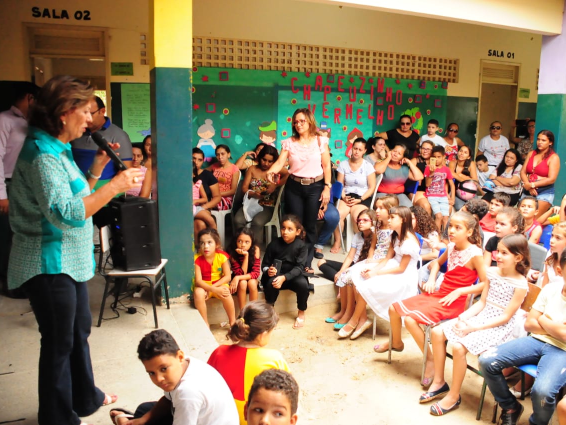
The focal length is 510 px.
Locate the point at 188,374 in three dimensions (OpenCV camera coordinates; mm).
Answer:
(-368, 632, 1997)

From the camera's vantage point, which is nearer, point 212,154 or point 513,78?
point 212,154

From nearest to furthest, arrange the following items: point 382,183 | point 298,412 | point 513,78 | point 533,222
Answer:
point 298,412, point 533,222, point 382,183, point 513,78

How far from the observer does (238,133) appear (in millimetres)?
6956

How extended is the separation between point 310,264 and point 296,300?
0.46 metres

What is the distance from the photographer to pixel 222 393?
1.99 meters

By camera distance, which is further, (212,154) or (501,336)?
(212,154)

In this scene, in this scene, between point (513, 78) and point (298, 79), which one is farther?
point (513, 78)

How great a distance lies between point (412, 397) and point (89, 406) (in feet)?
7.01

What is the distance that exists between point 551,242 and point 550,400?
50.1 inches

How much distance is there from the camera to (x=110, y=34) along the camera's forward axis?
20.6 ft

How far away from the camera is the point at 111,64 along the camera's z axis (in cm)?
632

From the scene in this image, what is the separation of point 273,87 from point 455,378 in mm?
4861

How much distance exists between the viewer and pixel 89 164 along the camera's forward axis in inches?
142

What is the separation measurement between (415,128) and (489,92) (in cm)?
368

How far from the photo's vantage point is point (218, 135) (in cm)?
685

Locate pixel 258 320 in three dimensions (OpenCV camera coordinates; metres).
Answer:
(-0.11, 0.49, 2.30)

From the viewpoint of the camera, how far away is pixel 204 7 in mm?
6556

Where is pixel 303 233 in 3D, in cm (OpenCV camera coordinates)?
(20, 20, 486)

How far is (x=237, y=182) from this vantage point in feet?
20.0

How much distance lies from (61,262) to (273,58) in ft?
18.0

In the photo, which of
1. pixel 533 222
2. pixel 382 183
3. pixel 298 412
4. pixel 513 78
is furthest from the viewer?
pixel 513 78

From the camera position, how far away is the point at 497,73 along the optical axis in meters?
8.88
